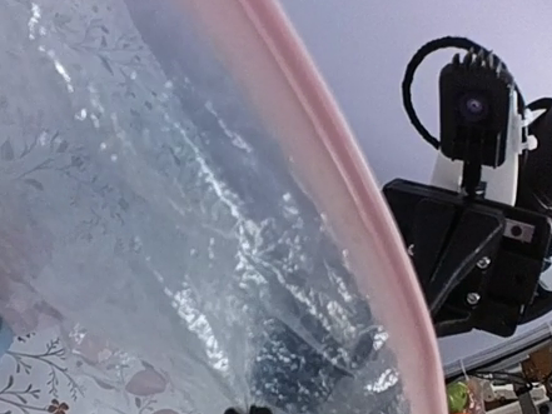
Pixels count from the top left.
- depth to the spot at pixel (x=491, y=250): 18.9 cm
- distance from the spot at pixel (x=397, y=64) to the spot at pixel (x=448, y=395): 63.5 cm
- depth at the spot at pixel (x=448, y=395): 75.6 cm
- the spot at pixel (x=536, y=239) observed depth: 20.3 cm
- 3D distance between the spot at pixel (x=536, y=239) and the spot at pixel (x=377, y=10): 55.1 cm
